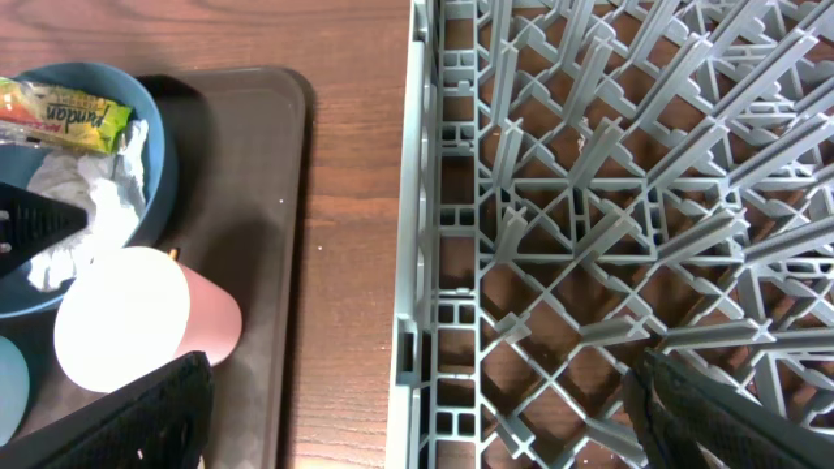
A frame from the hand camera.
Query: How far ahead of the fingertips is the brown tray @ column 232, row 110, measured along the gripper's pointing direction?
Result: 11.7 in
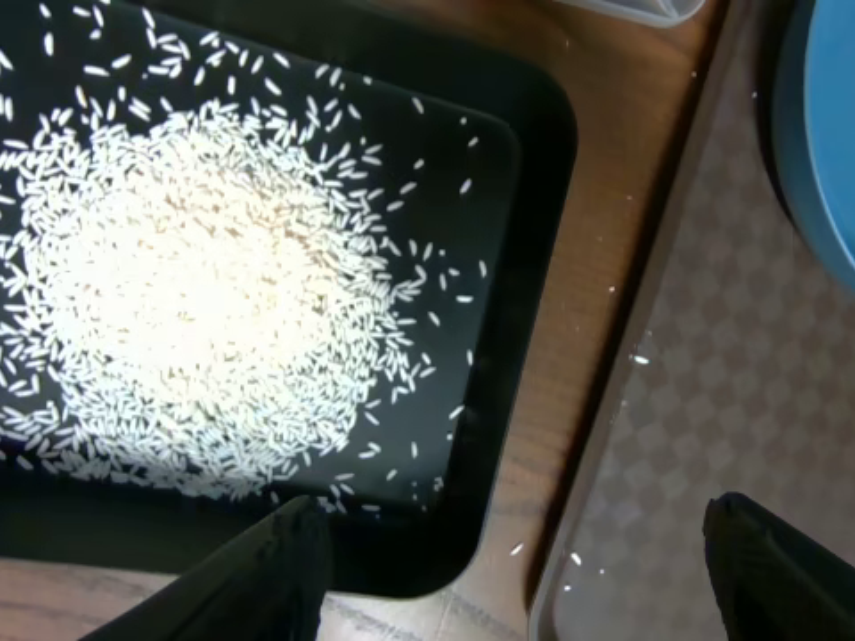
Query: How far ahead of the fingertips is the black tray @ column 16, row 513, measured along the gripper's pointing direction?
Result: 2.9 in
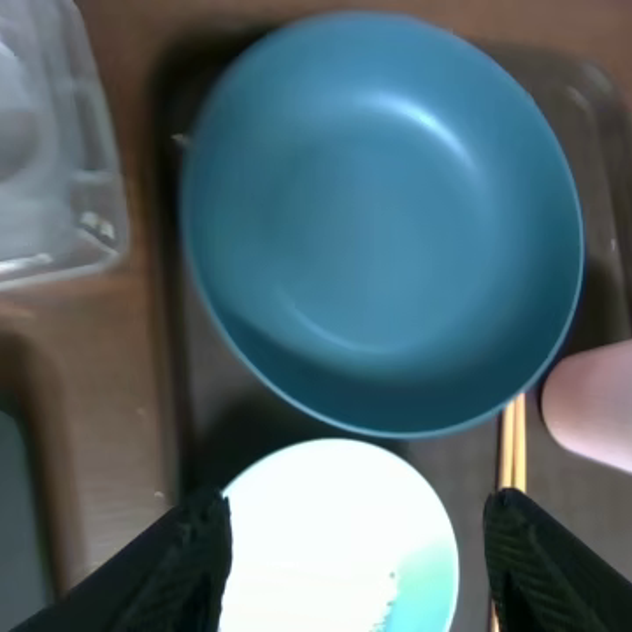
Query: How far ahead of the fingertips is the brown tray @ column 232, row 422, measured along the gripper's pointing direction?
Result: 6.1 in
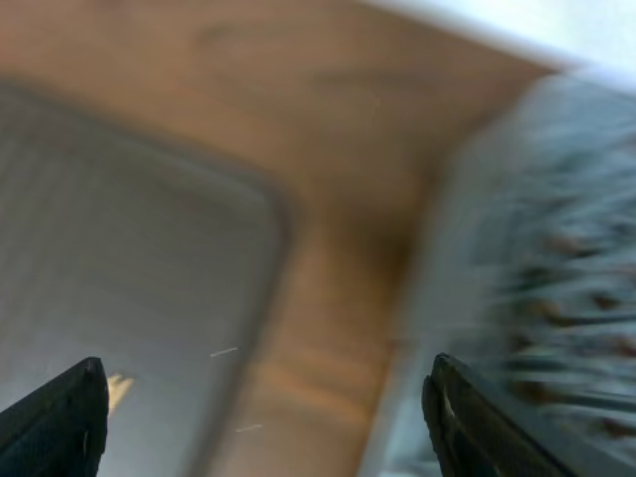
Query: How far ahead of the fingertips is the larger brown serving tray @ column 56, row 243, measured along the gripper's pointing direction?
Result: 7.6 in
